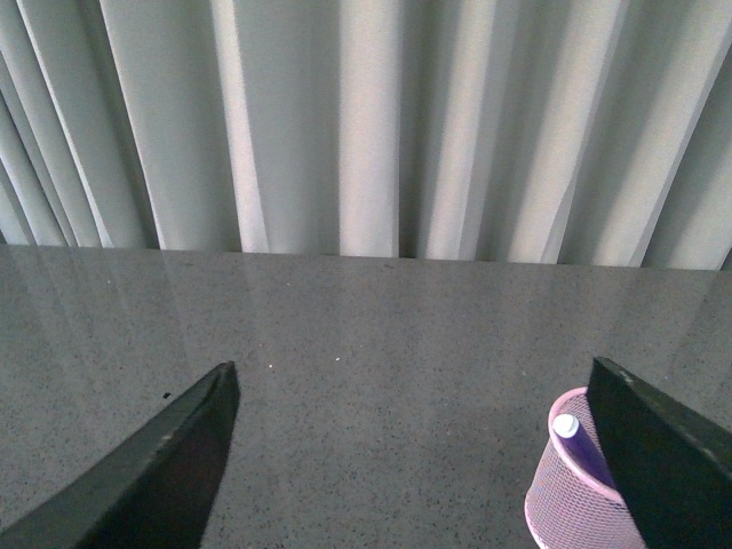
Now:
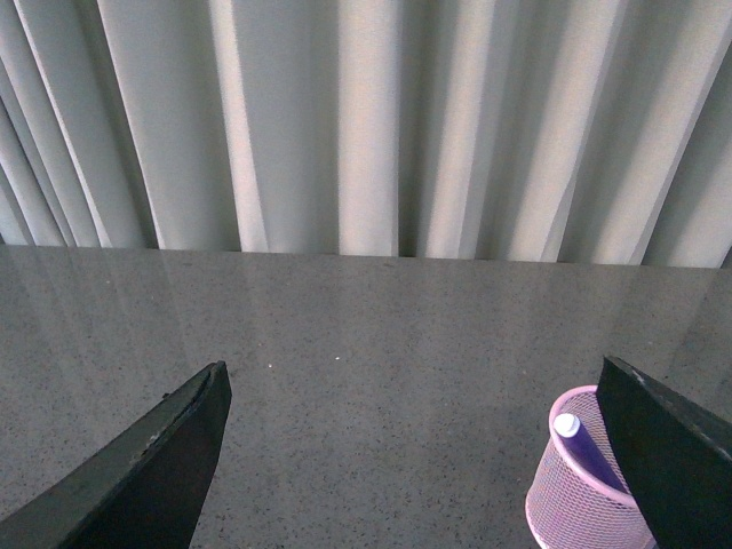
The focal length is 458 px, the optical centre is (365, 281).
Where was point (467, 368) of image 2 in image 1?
[466, 369]
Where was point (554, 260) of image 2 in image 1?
[554, 261]
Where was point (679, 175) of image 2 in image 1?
[679, 177]
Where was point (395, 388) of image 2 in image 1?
[395, 388]
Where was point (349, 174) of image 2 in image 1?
[350, 175]
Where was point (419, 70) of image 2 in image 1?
[420, 72]
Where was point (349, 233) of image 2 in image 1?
[349, 234]
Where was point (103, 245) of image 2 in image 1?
[104, 245]
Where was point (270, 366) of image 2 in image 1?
[271, 366]
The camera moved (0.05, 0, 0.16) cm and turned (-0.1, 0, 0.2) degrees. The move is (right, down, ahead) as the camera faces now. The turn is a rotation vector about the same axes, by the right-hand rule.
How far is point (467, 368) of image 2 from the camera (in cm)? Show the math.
Same point in image 1: (466, 369)
Lens distortion: small
With the camera's turn undone = (466, 369) rotated by (0.1, 0, -0.2) degrees = (466, 368)
Shift in x = 466 - 467 = -1 px, too small to triangulate
Depth ≈ 47.7 cm
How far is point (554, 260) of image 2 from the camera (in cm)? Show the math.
Same point in image 1: (554, 261)
Lens distortion: small
With the camera's turn undone = (554, 261) rotated by (0.1, 0, -0.2) degrees = (554, 260)
Shift in x = 554 - 554 = 0 px, too small to triangulate
Depth ≈ 68.2 cm
